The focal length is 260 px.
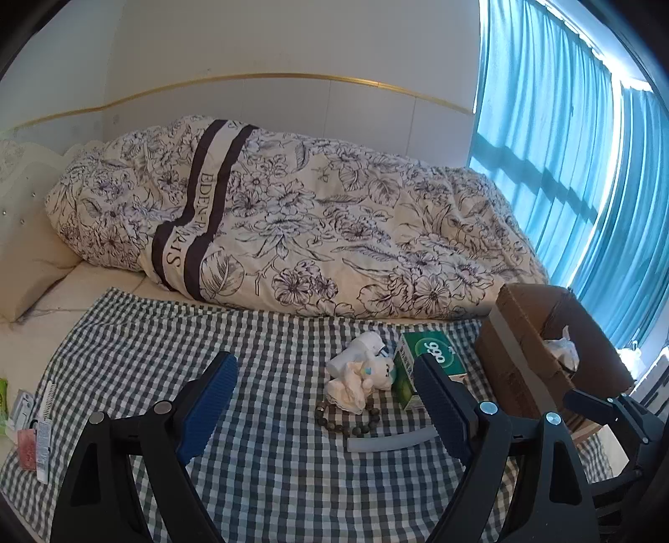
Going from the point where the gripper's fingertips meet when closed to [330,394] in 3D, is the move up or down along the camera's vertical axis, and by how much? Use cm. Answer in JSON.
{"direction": "down", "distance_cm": 11.0}

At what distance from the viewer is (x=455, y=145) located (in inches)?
39.82

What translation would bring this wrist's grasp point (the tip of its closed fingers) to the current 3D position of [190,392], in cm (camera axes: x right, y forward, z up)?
(-4.7, -5.3, -0.3)

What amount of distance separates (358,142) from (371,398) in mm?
1074

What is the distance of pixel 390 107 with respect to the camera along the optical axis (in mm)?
935

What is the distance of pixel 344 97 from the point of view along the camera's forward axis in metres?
0.916

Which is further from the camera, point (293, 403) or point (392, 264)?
point (392, 264)

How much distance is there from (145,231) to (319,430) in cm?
49.4

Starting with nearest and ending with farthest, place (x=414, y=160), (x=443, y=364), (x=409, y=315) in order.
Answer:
(x=443, y=364)
(x=409, y=315)
(x=414, y=160)

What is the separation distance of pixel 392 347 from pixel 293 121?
103.7 cm

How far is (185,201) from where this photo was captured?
62.2cm

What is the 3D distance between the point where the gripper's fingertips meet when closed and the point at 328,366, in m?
0.259

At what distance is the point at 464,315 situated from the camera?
1.606ft

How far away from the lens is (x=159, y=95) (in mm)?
832

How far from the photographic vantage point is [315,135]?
1.017 metres

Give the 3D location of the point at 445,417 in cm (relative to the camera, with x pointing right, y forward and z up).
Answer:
(4.3, 7.6, -4.6)

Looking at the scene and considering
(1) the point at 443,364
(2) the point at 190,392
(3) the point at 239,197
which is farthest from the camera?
(3) the point at 239,197

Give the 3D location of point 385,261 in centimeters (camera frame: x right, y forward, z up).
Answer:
(12.1, 49.7, 5.0)

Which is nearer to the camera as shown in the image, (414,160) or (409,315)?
(409,315)

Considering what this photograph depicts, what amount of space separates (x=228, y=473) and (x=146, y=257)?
1.408ft

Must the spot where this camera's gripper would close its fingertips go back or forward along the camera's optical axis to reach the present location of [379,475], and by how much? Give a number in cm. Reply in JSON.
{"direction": "forward", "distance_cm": 11.7}

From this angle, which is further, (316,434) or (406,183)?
(406,183)

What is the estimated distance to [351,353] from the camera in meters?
0.383

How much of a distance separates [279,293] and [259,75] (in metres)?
1.061

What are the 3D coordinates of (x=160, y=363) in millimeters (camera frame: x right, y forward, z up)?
(-267, 347, -126)

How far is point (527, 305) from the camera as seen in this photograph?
37.6cm

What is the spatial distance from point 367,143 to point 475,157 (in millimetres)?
632
